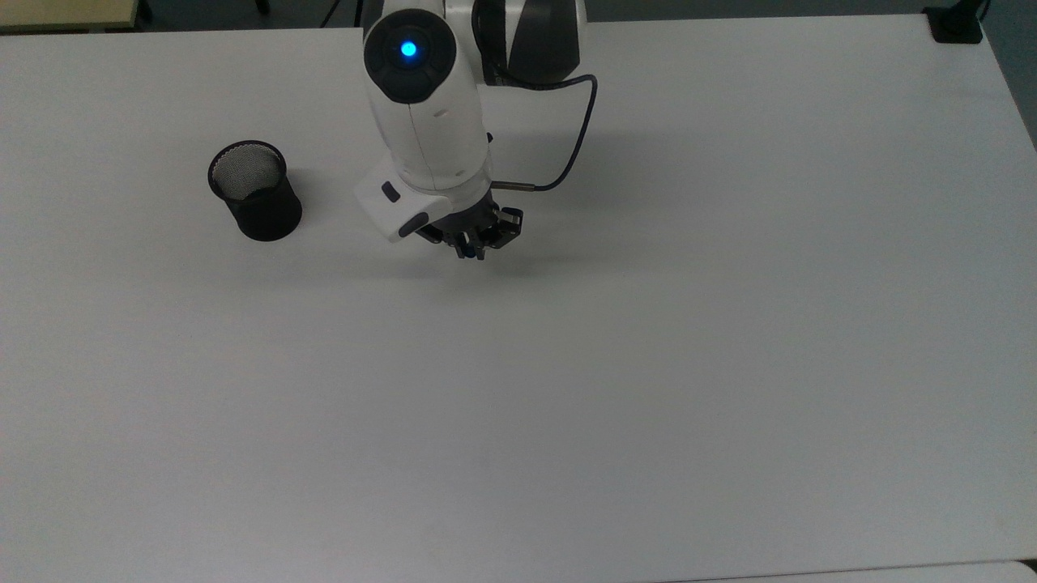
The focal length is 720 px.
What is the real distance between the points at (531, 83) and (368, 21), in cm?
14.5
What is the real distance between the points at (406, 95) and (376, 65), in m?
0.03
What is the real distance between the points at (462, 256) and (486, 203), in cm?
15.1
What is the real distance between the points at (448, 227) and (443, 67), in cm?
21.7
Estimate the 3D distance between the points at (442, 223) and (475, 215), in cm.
3.2
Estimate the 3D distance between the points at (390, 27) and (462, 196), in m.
0.17
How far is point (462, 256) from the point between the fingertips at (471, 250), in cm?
1.6
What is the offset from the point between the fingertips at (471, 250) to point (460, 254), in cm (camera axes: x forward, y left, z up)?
-1.4, 1.2, -0.6
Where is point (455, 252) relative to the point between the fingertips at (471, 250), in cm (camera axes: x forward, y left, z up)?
-2.0, 1.8, -0.3
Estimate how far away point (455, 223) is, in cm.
70.1
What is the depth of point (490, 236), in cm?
80.3
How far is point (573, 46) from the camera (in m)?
0.59
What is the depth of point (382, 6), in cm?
58.3
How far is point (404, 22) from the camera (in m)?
0.53
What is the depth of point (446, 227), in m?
0.71
